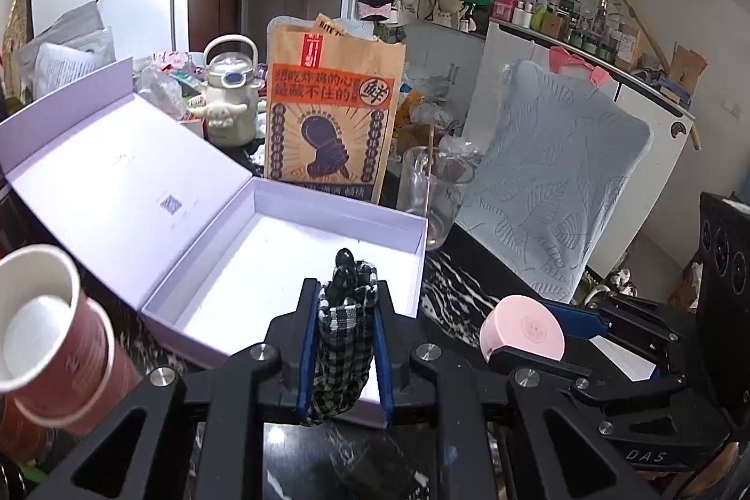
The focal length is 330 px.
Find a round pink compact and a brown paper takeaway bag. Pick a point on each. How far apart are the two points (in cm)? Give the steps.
Round pink compact: at (522, 323), depth ≈ 14.4 cm
Brown paper takeaway bag: at (332, 89), depth ≈ 34.5 cm
Difference in the image plane ≈ 21.5 cm
Depth difference = 34.5 − 14.4 = 20.1 cm
Total distance = √(difference in the image plane² + depth difference²) = √(21.5² + 20.1²) = 29.4 cm
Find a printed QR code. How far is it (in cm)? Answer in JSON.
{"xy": [172, 205], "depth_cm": 30.5}
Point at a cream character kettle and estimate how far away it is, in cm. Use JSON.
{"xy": [231, 106], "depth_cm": 48.9}
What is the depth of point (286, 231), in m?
0.40
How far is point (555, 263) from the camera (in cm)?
70.7
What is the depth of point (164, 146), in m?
0.34
